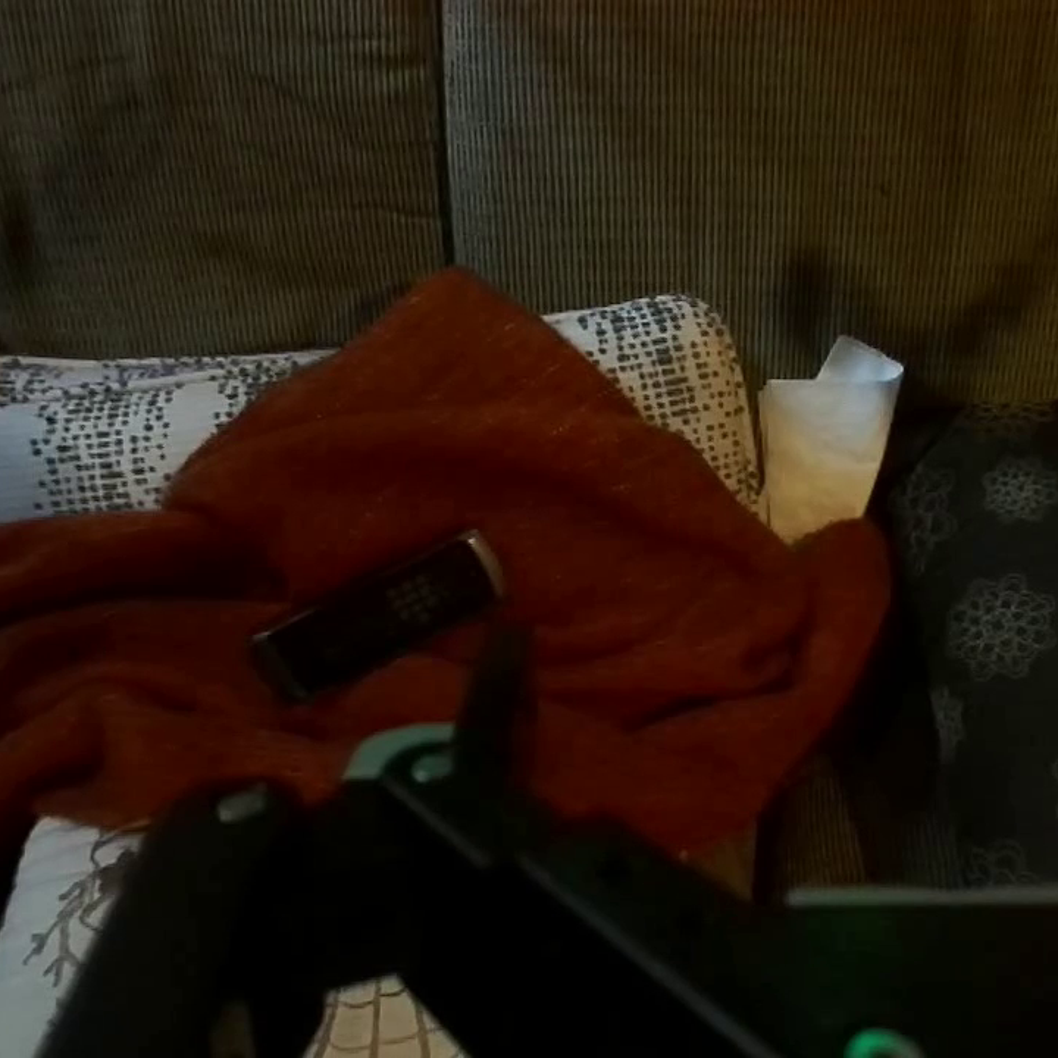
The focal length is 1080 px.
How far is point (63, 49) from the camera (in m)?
0.729
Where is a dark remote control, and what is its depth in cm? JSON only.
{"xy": [388, 612], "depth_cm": 65.8}
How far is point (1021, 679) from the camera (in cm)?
69.4
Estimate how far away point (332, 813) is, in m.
0.116
